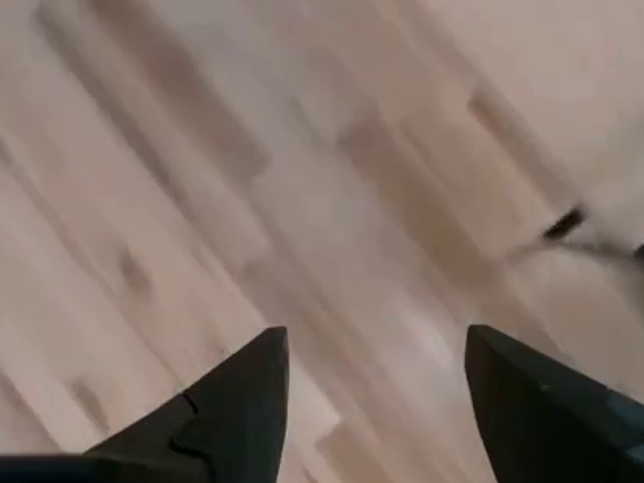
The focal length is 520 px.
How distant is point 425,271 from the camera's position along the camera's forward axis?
39.1cm

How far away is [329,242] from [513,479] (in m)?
0.322

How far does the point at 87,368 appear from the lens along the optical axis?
0.445m

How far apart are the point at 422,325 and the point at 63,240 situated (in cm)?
30.8

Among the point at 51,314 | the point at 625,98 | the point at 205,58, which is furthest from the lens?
the point at 51,314

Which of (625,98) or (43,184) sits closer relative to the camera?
(625,98)

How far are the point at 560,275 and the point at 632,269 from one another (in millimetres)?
50

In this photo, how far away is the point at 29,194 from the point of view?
1.476ft

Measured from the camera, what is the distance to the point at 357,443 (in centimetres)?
40.4

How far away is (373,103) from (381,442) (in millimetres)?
262

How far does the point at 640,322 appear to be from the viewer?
364 millimetres

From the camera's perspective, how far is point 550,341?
376 mm

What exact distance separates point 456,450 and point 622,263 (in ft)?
0.609

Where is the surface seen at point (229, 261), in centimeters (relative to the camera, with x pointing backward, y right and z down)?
(-41.9, -7.4, 1.6)

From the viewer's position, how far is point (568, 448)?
0.067 m

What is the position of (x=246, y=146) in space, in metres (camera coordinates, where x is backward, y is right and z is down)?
(-0.413, -0.059, -0.075)

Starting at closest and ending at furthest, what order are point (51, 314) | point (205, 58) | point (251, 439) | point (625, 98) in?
point (251, 439), point (625, 98), point (205, 58), point (51, 314)

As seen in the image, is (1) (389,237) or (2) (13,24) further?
(2) (13,24)

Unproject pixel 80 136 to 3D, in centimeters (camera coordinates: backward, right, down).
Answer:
(-43.9, -20.1, -8.7)

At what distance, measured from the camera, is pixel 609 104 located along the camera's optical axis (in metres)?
0.363

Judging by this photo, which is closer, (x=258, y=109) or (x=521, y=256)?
(x=521, y=256)

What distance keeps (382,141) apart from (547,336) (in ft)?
0.623

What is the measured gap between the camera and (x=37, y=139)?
447 mm
